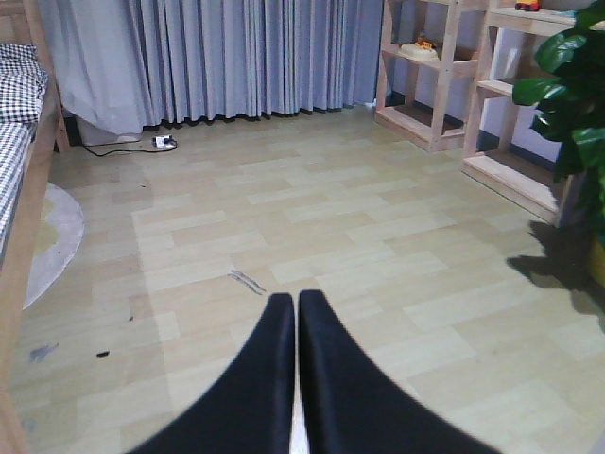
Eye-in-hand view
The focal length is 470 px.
### What's the depth of the spot at (527, 438) in this frame (m)? Tell me briefly.
Estimated at 1.12 metres.

### How far away does the spot at (395, 111) sit from the point where this was shot (m)? Tell me briefly.
3.18 metres from the camera.

### depth of the spot at (89, 228)
In m, please. Tell me briefly.
Somewhere near 1.94 metres.

